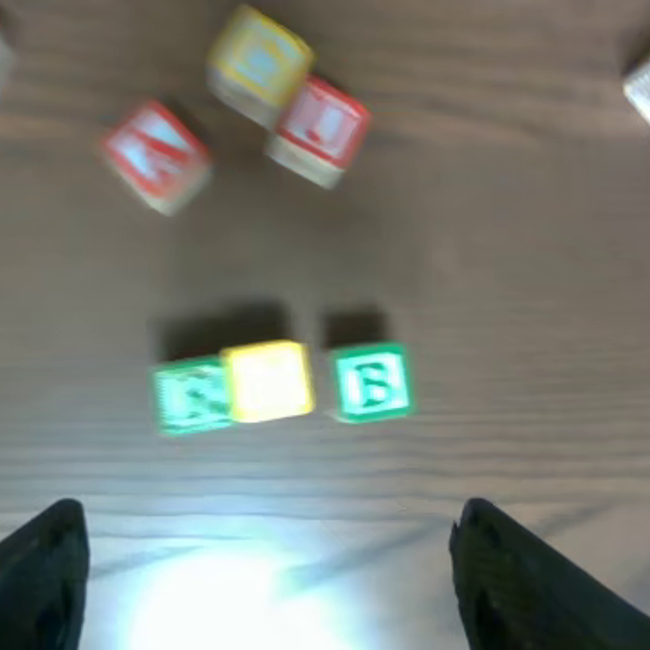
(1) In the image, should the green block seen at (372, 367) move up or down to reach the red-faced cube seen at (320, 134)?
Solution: up
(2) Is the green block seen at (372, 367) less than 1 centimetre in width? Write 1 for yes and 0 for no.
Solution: 0
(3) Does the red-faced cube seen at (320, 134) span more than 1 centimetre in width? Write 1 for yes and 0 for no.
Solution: 1
